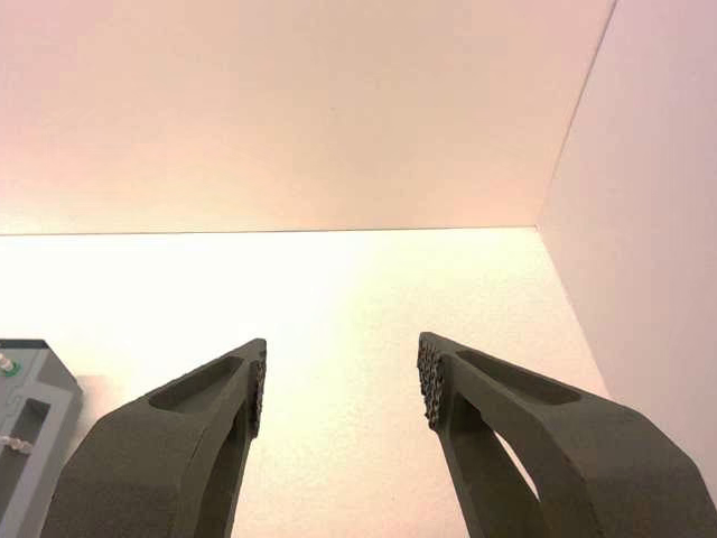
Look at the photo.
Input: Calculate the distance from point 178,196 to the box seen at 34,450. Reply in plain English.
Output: I get 0.31 meters.
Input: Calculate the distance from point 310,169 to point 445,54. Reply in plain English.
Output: I get 0.18 meters.
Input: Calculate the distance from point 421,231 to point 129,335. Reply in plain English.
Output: I get 0.36 meters.
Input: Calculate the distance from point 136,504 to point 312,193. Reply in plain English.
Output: I get 0.51 meters.
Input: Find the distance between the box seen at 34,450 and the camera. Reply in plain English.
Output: Somewhere near 0.33 meters.
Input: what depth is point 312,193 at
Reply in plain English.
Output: 0.56 meters or so.
